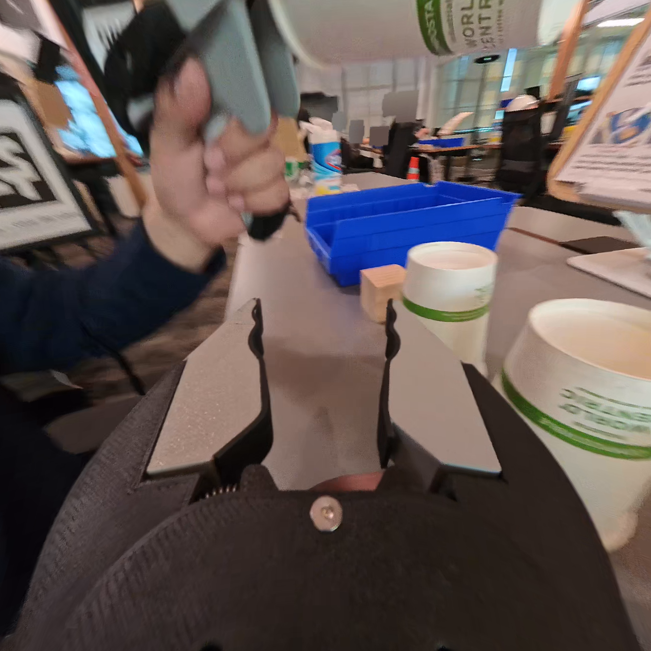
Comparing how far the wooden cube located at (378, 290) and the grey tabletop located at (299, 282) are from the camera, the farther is the grey tabletop.
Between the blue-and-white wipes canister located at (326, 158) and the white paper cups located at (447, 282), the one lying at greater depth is the blue-and-white wipes canister.
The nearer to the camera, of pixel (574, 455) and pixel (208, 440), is pixel (208, 440).
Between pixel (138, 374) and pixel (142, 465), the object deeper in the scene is pixel (138, 374).
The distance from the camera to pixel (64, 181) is 67.4 centimetres.
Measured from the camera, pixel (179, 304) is 28.3 centimetres away.
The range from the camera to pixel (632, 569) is 13.6 centimetres.
